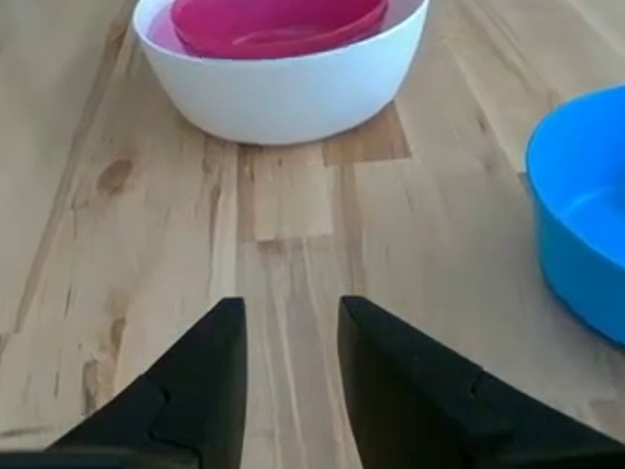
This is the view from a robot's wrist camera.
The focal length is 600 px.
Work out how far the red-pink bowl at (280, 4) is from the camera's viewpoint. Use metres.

0.384 m from the camera.

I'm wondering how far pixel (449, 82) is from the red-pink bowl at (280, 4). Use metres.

It's about 0.118 m.

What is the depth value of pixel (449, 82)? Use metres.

It's about 0.366 m away.

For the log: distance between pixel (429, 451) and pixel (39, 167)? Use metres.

They're about 0.312 m apart.

